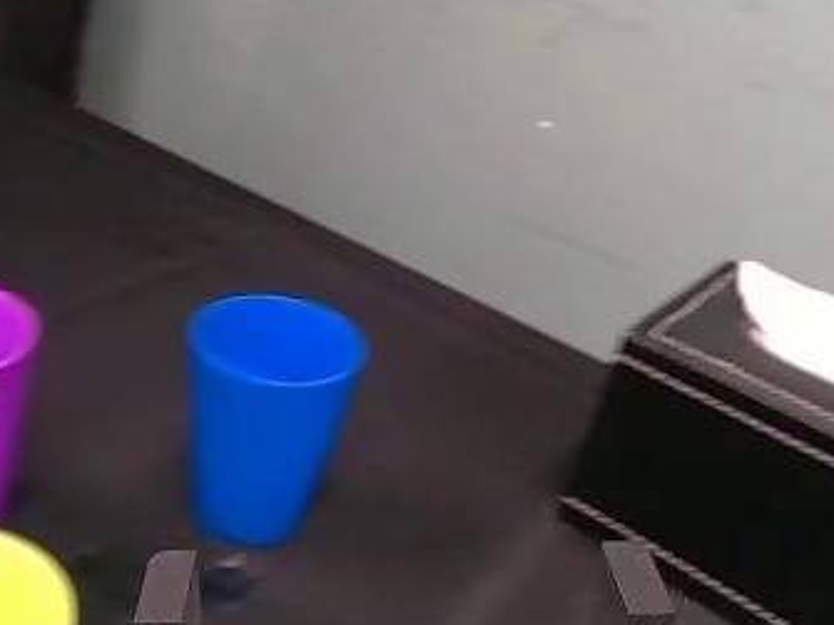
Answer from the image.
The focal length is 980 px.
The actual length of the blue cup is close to 95 mm.
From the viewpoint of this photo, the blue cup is 397 mm away.
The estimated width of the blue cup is 54 mm.
